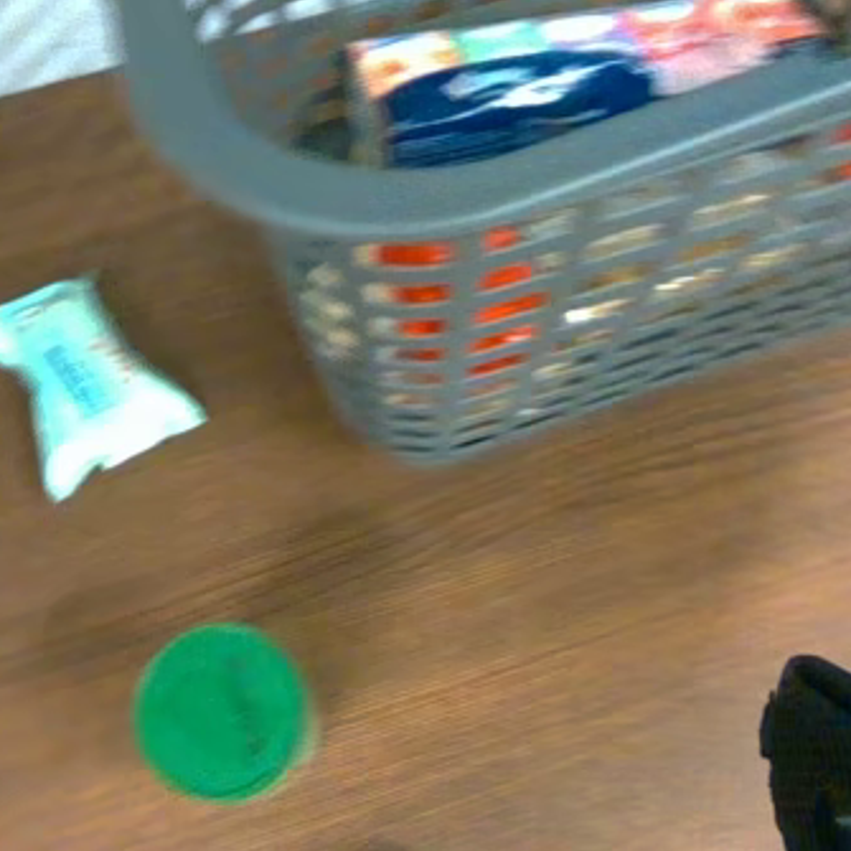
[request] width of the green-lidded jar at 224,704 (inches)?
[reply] Somewhere near 2.7 inches.
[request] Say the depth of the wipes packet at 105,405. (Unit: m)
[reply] Close to 0.445 metres.
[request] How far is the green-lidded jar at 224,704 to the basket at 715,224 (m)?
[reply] Estimated: 0.248 metres.
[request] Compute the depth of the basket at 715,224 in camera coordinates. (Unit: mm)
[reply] About 263 millimetres from the camera.
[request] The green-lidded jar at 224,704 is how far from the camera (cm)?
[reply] The green-lidded jar at 224,704 sits about 32.2 centimetres away.
